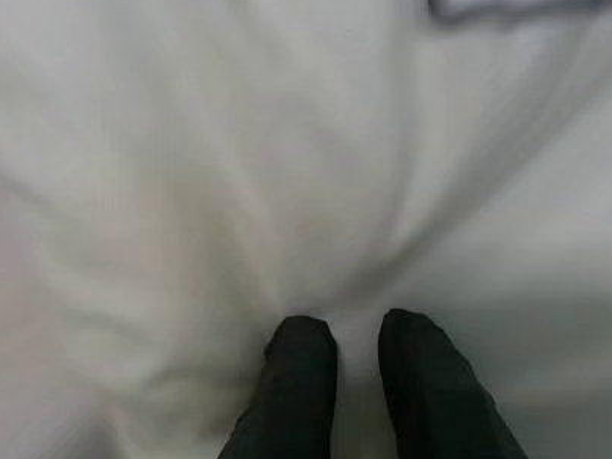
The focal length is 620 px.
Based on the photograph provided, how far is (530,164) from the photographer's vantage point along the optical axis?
96mm

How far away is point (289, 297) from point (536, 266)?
0.039 metres

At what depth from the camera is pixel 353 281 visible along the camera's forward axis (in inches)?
3.84

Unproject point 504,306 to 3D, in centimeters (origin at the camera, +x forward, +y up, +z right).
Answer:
(9.7, -1.2, 3.1)

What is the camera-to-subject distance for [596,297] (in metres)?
0.095

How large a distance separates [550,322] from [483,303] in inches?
0.41

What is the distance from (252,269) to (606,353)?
0.057 metres

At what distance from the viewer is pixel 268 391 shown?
82 millimetres

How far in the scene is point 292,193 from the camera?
0.097 m

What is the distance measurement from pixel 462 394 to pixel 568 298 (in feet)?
0.087

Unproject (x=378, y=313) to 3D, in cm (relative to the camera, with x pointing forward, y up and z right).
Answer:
(9.8, -1.3, 1.2)

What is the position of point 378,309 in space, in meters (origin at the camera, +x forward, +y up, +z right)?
(0.098, -0.013, 0.011)

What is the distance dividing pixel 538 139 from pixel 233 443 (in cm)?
6.3

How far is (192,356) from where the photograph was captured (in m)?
0.099

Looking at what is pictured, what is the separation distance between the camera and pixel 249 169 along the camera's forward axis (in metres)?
0.094

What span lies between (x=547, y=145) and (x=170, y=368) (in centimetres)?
6.8

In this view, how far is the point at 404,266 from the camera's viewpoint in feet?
0.318

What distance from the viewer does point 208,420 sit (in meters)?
0.098
